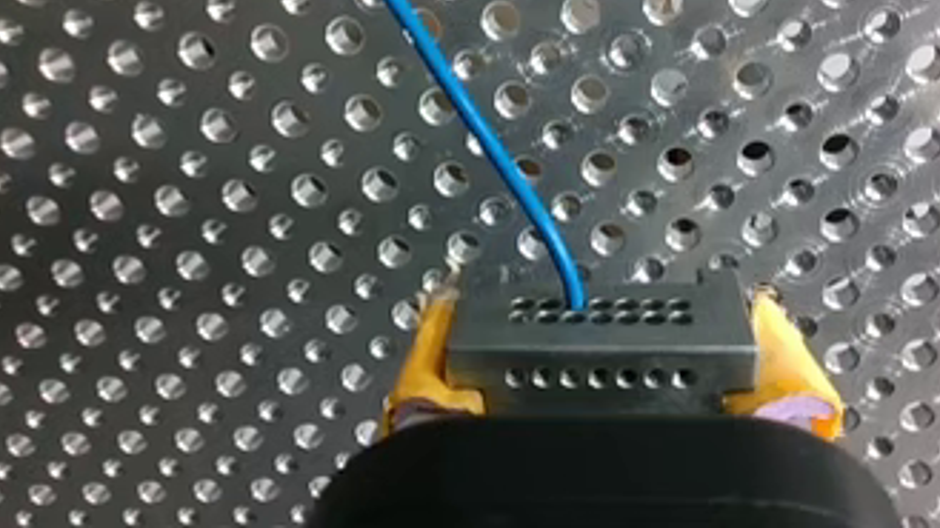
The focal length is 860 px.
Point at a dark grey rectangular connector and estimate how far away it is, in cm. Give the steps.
Location: (644, 355)
Edges: (449, 357), (751, 342)
Size in the image = √((751 - 449)² + (357 - 342)²) = 302 px
Real size ≈ 4.4 cm
Distance = focal length · real size / size in the image = 860 · 4.4 / 302 = 12.5 cm
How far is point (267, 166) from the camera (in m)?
0.235
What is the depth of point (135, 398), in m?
0.269
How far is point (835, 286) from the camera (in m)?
0.232
